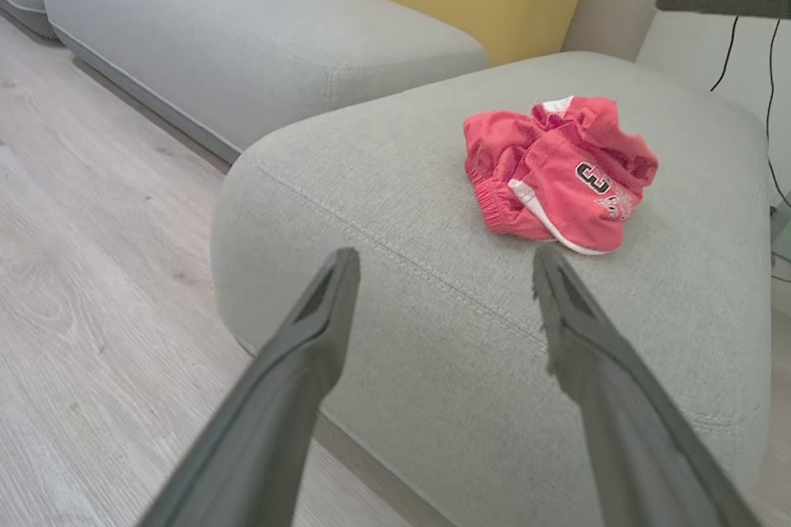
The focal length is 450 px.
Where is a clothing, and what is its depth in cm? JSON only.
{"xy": [559, 169], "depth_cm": 37.8}
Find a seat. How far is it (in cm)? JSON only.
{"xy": [446, 401], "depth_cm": 35.8}
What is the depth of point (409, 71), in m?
0.85
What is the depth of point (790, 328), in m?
0.98
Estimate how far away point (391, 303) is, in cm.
36.7
